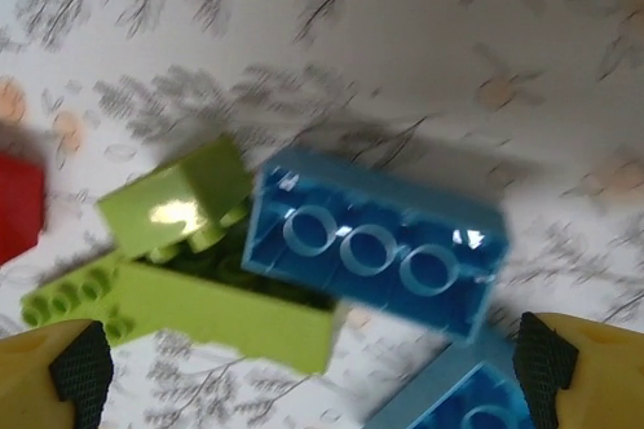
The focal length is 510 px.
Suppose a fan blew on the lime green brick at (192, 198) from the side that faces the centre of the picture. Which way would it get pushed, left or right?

left

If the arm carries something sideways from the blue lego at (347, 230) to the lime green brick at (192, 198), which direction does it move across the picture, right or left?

left

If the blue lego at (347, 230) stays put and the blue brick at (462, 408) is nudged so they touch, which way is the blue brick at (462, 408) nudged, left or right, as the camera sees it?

left

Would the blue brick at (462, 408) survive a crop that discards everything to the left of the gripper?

yes

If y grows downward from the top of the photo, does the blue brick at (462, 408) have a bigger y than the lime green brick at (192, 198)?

yes

